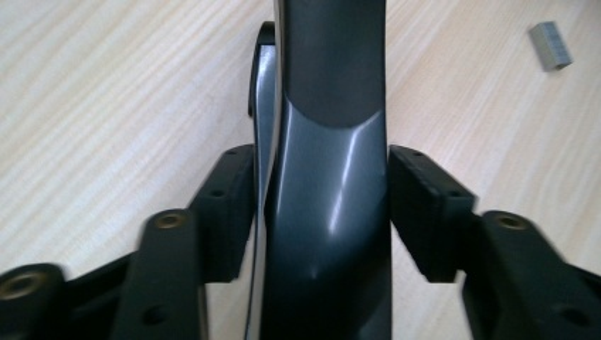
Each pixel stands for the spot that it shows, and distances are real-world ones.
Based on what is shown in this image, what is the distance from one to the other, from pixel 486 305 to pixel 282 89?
76mm

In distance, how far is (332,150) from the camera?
0.091 m

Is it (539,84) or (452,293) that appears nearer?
(452,293)

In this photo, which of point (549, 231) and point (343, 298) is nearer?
point (343, 298)

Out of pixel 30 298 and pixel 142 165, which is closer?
pixel 30 298

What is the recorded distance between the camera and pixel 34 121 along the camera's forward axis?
0.158 m

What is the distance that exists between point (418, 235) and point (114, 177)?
0.148m

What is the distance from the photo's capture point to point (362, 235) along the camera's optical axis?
0.292ft

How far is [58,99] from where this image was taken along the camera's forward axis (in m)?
0.163

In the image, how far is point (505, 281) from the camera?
2.28 inches

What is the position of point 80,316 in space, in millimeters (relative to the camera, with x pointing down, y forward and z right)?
(29, 61, -44)

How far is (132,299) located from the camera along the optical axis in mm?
51

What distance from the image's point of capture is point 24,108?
6.27 inches

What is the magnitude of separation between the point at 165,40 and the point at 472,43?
20.1 cm

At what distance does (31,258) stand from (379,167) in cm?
16.2

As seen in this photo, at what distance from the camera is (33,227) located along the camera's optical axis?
0.478 ft

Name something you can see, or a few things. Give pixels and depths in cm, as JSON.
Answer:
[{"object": "stapler", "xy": [333, 106], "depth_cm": 9.3}]

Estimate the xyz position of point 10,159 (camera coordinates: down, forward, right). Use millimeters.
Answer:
(-5, 152, -144)
